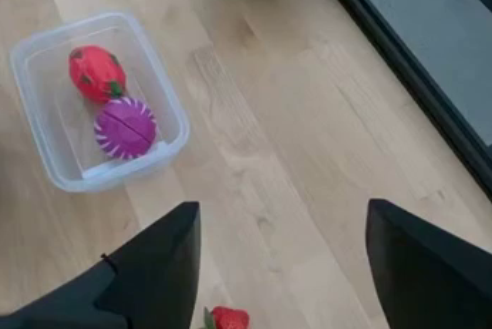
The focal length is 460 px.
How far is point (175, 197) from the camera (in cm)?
41.4
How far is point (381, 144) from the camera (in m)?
0.445
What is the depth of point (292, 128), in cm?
45.1
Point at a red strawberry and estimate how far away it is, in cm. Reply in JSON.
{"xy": [231, 318], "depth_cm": 34.5}
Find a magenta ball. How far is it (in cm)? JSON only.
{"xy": [124, 124], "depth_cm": 39.4}
